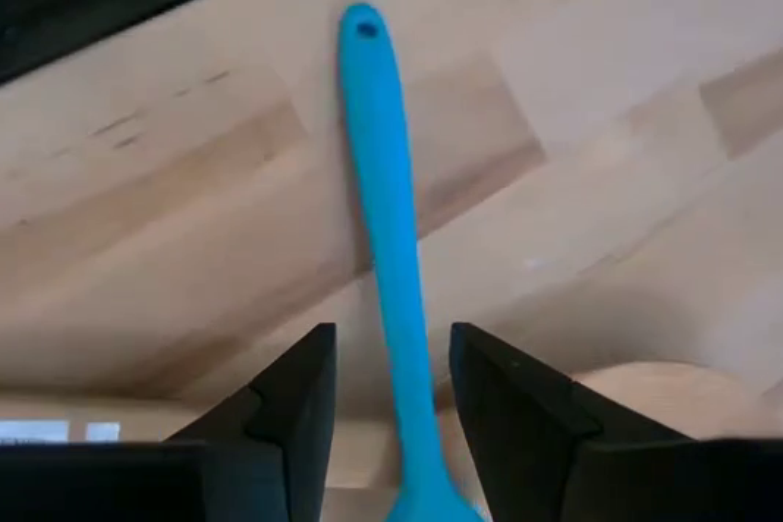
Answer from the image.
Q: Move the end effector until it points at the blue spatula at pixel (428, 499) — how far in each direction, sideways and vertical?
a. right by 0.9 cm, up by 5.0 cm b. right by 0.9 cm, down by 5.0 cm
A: b
